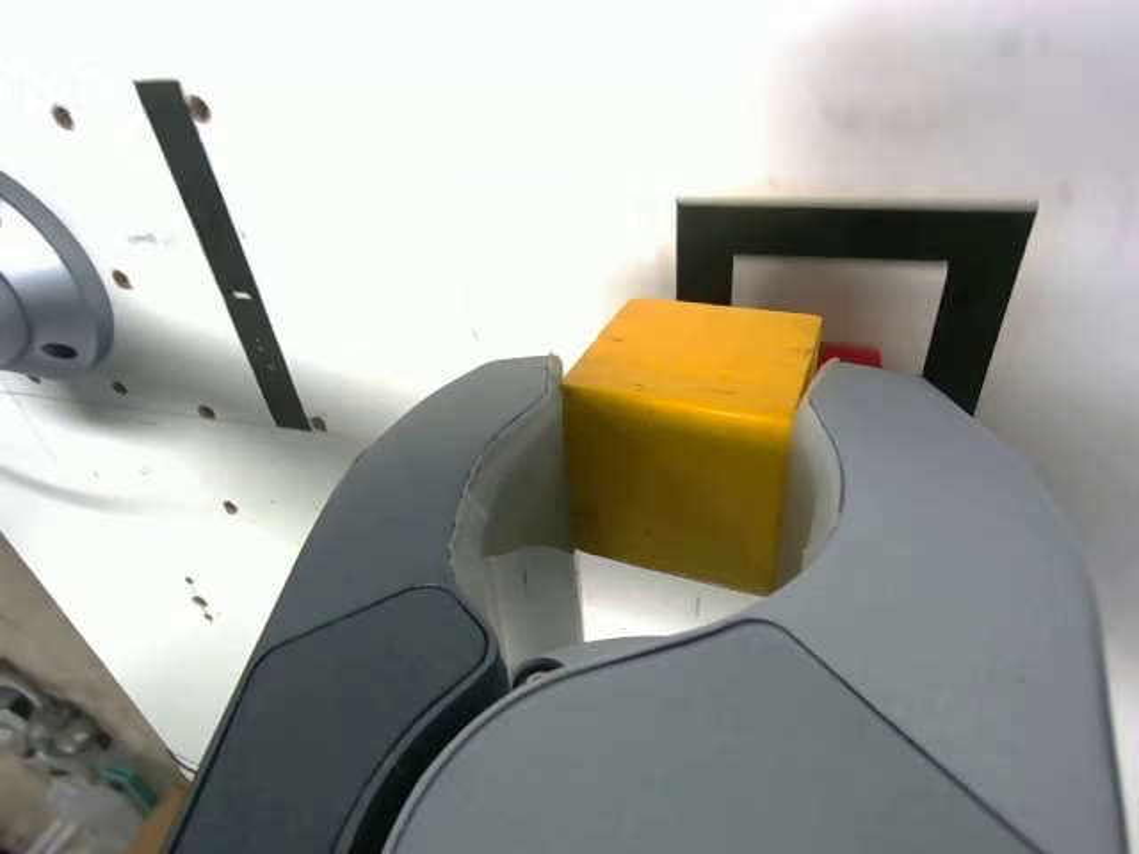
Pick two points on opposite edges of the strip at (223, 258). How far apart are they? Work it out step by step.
Real span: about 14.8 cm
Edge pixels: (155, 80), (288, 427)
Span in the image = sqrt((288 - 155)^2 + (427 - 80)^2) = 372 px
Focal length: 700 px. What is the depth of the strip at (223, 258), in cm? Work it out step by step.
Depth = focal length * real span / span in the image = 700 * 14.8 / 372 = 27.8 cm
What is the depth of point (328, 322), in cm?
28.2
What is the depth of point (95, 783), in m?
3.150
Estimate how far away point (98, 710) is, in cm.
285.7
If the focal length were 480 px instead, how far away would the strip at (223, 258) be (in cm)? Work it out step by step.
Depth = focal length * real span / span in the image = 480 * 14.8 / 372 = 19.1 cm
